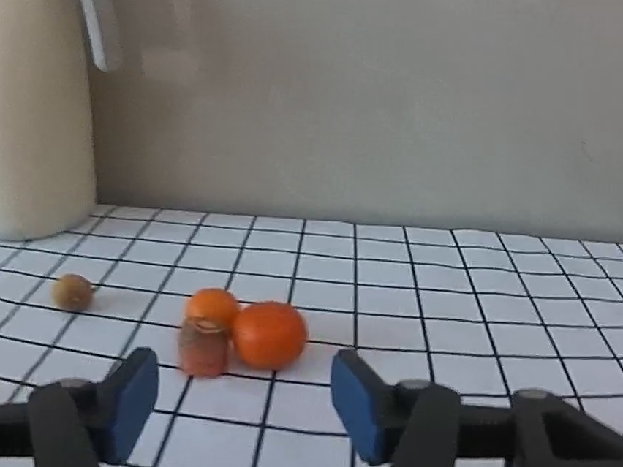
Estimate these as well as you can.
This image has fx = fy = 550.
### Suppose the small orange fruit seen at (270, 333) stays put and the small brown fruit seen at (72, 290) gets nudged away from it. Seen from the camera, does the small brown fruit seen at (72, 290) slide right or left?
left

### Is it wrong to say the small orange fruit seen at (270, 333) isn't to the left of the small brown fruit seen at (72, 290)?
no

